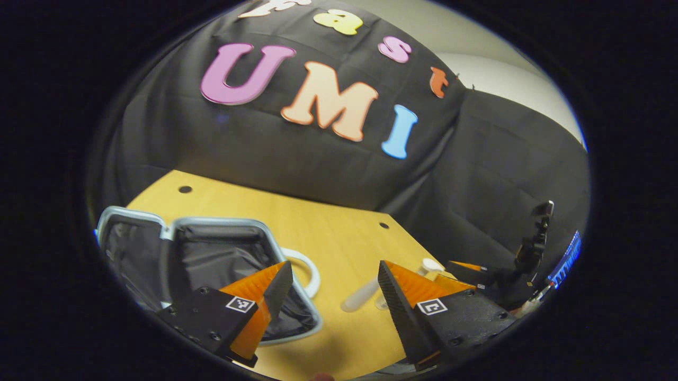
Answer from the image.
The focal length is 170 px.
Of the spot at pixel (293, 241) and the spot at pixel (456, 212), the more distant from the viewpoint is the spot at pixel (456, 212).
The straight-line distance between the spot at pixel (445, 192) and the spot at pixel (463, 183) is 13.9 cm.
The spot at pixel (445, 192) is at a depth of 76.8 cm.
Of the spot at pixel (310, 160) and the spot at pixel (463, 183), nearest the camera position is the spot at pixel (310, 160).
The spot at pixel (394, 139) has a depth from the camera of 68.0 cm.
